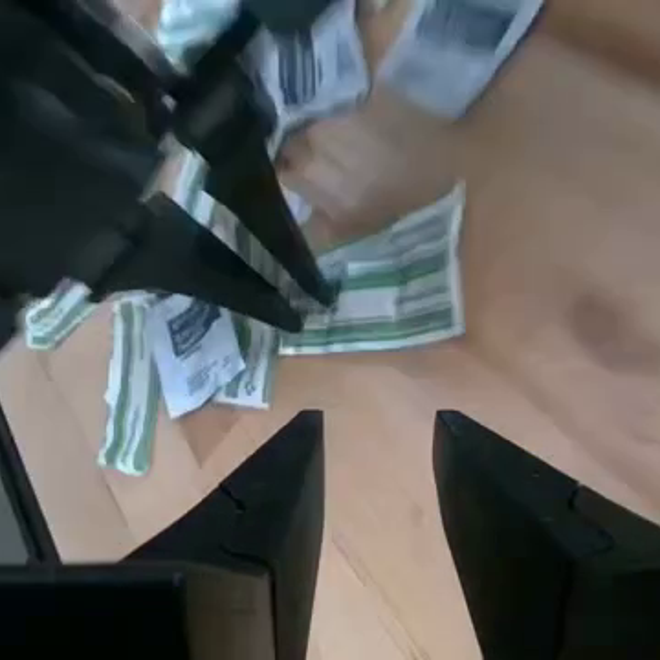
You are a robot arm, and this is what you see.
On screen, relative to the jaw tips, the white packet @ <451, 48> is higher.
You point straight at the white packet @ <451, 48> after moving 3.5 centimetres right and 7.7 centimetres up.
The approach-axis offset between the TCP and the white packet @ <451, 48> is 15.0 centimetres.
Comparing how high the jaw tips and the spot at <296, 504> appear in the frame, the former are higher.
